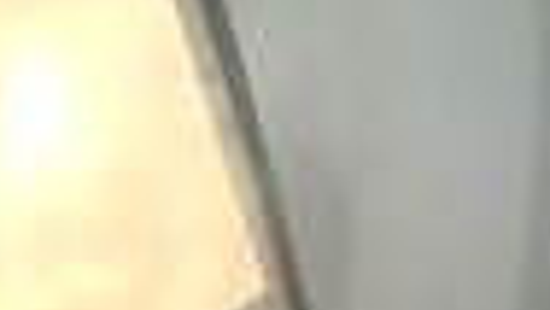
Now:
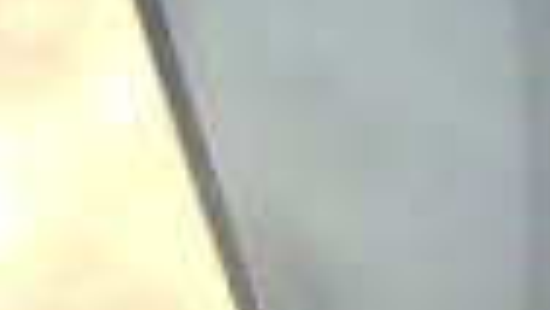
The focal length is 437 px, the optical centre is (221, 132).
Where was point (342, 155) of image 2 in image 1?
[367, 81]
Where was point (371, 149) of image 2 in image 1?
[394, 77]
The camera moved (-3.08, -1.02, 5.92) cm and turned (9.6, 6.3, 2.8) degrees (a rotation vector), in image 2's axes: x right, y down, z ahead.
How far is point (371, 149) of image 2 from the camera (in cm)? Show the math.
Same point in image 1: (394, 77)
Lens distortion: too large to triangulate
Estimated depth ~ 68.7 cm
